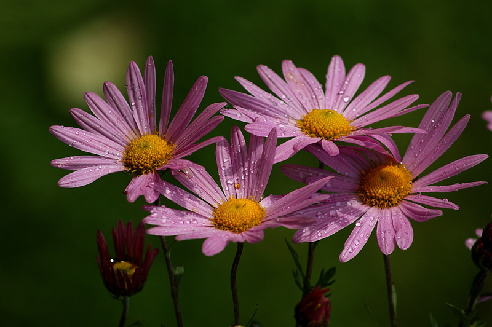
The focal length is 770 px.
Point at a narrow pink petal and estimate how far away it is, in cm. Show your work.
Pixel: (150, 91)
Opposite edges: (149, 56), (152, 133)
Size in the image = sqrt((152 - 149)**2 + (133 - 56)**2) = 77 px
Actual size ~ 2.4 cm
Depth = focal length * actual size / size in the image = 770 * 2.4 / 77 = 24.0 cm
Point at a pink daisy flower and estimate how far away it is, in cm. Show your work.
Pixel: (385, 185)
Opposite edges: (294, 239), (468, 119)
Size in the image = sqrt((468 - 294)**2 + (239 - 119)**2) = 211 px
Actual size ~ 6.3 cm
Depth = focal length * actual size / size in the image = 770 * 6.3 / 211 = 23.0 cm
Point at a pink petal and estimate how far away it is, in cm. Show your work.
Pixel: (166, 99)
Opposite edges: (161, 136), (170, 60)
Size in the image = sqrt((170 - 161)**2 + (136 - 60)**2) = 77 px
Actual size ~ 2.4 cm
Depth = focal length * actual size / size in the image = 770 * 2.4 / 77 = 24.0 cm
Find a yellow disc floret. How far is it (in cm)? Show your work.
Pixel: (325, 124)
Opposite edges: (297, 122), (355, 128)
Size in the image = sqrt((355 - 297)**2 + (128 - 122)**2) = 58 px
Actual size ~ 1.8 cm
Depth = focal length * actual size / size in the image = 770 * 1.8 / 58 = 23.9 cm
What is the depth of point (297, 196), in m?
0.210
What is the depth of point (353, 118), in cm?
25.0
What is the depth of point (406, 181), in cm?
23.4
